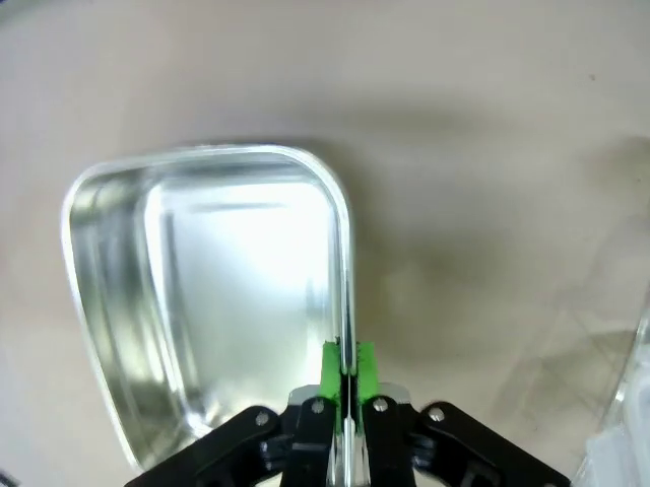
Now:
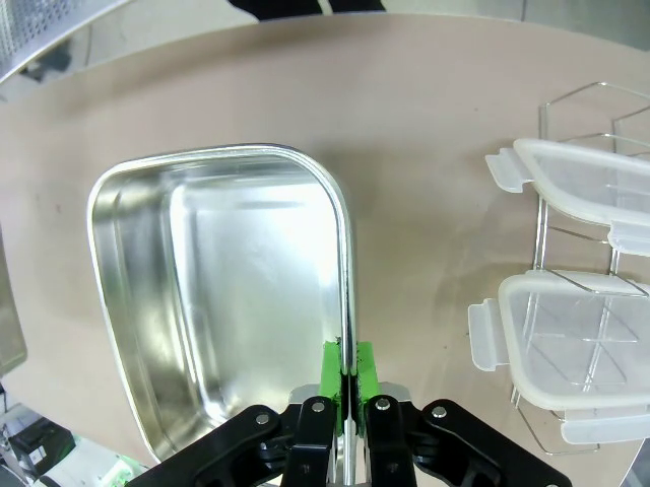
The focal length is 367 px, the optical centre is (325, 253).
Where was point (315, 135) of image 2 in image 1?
[305, 93]
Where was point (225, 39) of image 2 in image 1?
out of view
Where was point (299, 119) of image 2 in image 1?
[274, 62]
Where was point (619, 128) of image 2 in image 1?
out of view
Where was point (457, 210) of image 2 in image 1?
[558, 248]
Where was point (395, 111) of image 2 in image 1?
[462, 57]
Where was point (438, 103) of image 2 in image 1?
[535, 55]
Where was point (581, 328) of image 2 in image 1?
out of view
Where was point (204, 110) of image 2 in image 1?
[112, 55]
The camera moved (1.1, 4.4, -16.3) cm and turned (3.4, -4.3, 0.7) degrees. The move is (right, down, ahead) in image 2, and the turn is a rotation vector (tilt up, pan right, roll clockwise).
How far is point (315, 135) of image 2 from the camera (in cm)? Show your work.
Match in image 1: (305, 93)
Lens distortion: too large to triangulate
Depth by eye ~ 33.0 cm
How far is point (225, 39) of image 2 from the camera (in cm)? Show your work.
Match in image 1: out of view, so can't triangulate
Depth by eye ~ 32.9 cm
